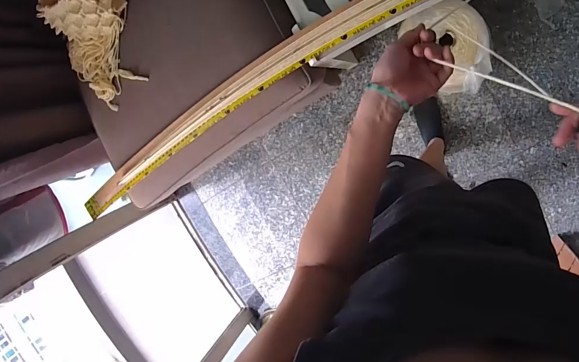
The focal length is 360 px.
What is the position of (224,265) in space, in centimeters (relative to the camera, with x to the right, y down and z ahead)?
(-28.3, 35.0, 147.9)

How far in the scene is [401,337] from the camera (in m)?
0.199

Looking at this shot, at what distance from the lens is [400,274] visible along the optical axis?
25.0 cm

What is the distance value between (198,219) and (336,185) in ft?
3.927

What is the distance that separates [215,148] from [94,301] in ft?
5.105

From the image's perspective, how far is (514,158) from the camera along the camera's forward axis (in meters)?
1.025

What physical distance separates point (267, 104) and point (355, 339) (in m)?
0.704

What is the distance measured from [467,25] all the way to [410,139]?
0.419m

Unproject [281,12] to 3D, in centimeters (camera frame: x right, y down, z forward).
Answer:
(-3.3, -37.1, 75.2)

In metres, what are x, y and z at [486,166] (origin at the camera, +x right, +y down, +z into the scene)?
(0.641, -0.044, 1.060)

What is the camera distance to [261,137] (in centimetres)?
130.3

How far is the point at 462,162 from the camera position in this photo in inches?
42.79

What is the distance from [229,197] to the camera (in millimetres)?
1404

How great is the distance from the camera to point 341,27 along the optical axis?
69.1cm

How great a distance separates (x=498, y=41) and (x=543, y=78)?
0.645ft

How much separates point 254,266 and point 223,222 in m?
0.216

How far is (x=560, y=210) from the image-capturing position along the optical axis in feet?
3.265

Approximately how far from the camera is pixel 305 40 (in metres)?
0.727
